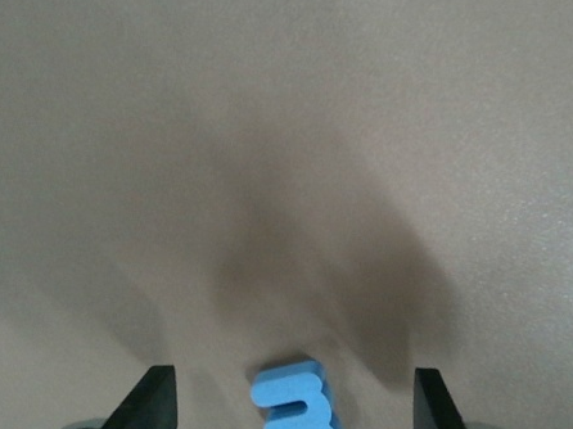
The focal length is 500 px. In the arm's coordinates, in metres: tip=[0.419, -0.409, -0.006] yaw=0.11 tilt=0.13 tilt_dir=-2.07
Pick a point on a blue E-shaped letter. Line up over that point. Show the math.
Blue E-shaped letter: pixel (297, 418)
Where the gripper would land: (294, 404)
Offset right in the picture ≈ 0.002 m
Offset up in the picture ≈ -0.001 m
Picture right, in the arm's axes = (cos(yaw), sin(yaw)) = (cos(0.11), sin(0.11)) = (0.994, 0.110)
Picture up, in the arm's axes = (-sin(yaw), cos(yaw)) = (-0.110, 0.994)
Move = offset right × picture right + offset up × picture up = 0.002 × (0.994, 0.110) + (-0.001) × (-0.110, 0.994) = (0.002, -0.001) m
Target = tip + move = (0.419, -0.409) + (0.002, -0.001) = (0.421, -0.410) m
Distance to move = √(0.002² + (-0.001)²) = 0.002 m
Already lined up (within 0.02 m)? 0.002 < 0.02, so yes
